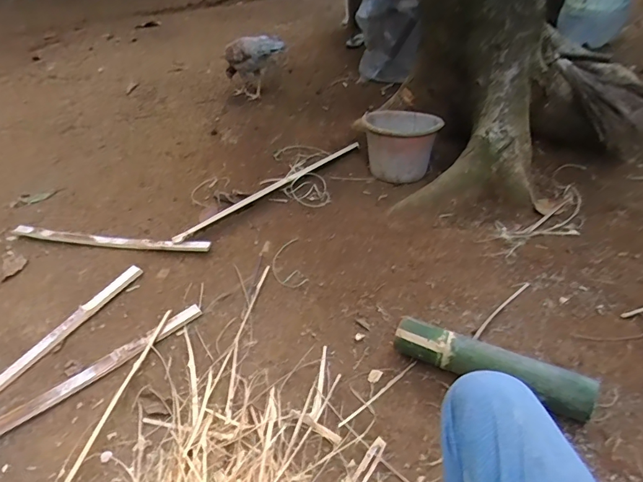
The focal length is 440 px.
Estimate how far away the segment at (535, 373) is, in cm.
86.7
